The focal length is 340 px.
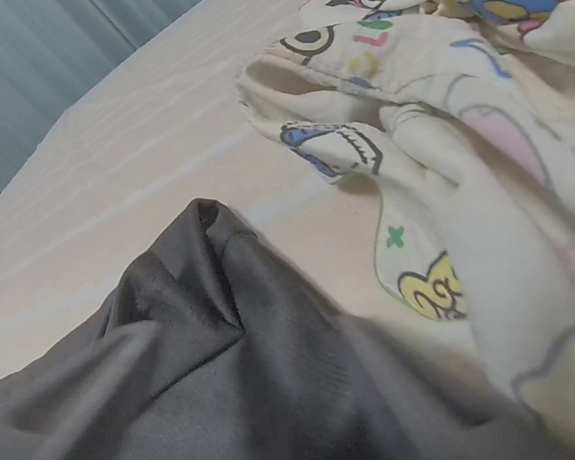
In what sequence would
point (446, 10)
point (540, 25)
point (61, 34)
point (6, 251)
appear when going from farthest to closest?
point (61, 34) → point (6, 251) → point (446, 10) → point (540, 25)

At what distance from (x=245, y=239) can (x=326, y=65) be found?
82 millimetres

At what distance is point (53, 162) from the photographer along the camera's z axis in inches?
21.29

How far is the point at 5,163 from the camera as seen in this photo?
1.684 meters

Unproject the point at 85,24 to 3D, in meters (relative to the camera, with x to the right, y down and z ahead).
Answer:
(-0.908, -0.896, 1.162)

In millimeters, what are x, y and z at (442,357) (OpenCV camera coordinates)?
(42, 36, 90)

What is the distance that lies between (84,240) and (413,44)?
10.35 inches

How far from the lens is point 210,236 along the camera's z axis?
15.6 centimetres

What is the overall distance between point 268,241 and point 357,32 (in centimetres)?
9.0

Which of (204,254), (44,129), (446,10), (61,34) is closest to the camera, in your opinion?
(446,10)

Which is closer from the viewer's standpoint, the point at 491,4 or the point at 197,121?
the point at 491,4

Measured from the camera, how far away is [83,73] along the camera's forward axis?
52.71 inches

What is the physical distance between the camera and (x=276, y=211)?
154 millimetres

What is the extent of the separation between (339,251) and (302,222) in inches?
0.90

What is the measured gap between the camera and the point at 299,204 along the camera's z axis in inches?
5.87

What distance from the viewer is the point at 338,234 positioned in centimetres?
13.0

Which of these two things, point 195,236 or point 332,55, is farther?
point 195,236

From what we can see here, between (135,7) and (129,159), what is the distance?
130.3 cm

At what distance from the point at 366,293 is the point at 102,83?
3.682 feet

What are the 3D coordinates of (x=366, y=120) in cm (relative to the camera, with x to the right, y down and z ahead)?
(2.5, -3.2, 9.8)

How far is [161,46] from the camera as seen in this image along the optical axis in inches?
26.68

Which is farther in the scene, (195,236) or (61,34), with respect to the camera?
(61,34)

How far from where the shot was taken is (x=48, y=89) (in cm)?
137.4
